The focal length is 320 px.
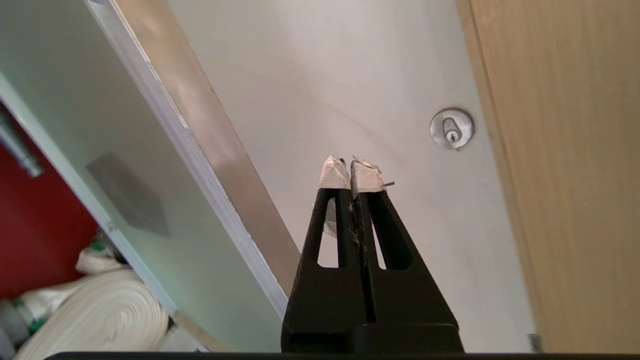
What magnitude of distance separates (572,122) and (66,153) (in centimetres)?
65.3

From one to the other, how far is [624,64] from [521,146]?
0.214ft

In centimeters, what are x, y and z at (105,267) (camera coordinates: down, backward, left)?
(17.4, -64.9, 44.0)

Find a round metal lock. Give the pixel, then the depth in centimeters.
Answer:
(451, 128), 36.6 centimeters

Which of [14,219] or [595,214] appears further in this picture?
[14,219]

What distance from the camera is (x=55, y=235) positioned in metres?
0.68

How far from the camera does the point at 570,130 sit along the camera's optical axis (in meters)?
0.19

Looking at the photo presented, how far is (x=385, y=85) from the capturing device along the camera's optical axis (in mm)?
375

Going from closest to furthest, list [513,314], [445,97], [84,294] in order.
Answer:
1. [445,97]
2. [513,314]
3. [84,294]

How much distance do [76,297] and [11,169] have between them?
29.4 centimetres

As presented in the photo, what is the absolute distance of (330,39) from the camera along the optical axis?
377mm

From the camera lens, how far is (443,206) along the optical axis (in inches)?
16.34

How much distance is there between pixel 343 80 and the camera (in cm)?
39.3

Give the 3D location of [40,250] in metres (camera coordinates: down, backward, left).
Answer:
(0.141, -0.657, 0.581)

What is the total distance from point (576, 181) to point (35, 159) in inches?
31.07

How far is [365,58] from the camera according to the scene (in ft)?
1.22

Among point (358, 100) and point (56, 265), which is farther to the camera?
point (56, 265)

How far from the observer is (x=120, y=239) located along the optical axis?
2.010 ft
